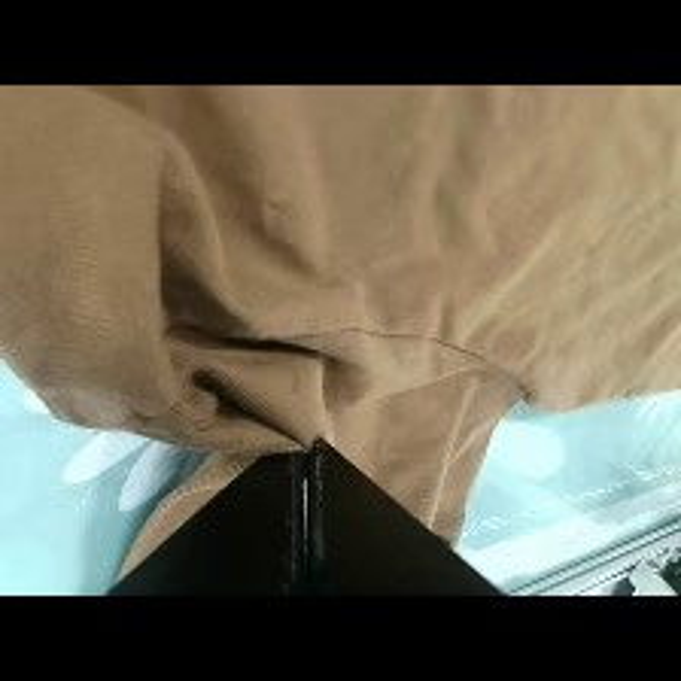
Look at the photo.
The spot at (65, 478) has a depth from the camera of nineteen centimetres.
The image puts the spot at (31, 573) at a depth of twenty centimetres.
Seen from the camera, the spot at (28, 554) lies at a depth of nineteen centimetres.
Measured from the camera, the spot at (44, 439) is seventeen centimetres away.
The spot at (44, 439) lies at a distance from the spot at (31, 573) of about five centimetres.
